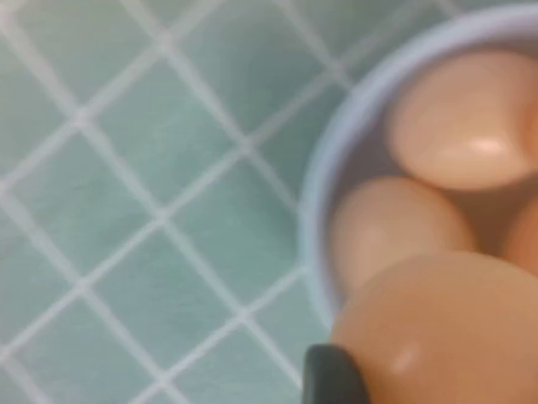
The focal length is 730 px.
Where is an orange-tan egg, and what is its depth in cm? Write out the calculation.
Position in the image: (394, 219)
Opposite edges: (330, 247), (451, 204)
Size in pixels = √((451 − 330)² + (247 − 204)²) = 128 px
Physical size ≈ 3.8 cm
Distance = focal length × physical size ÷ size in pixels = 730 × 3.8 ÷ 128 = 21.7 cm
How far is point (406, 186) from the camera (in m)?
0.225
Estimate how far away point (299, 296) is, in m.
0.268
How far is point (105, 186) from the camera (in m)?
0.273
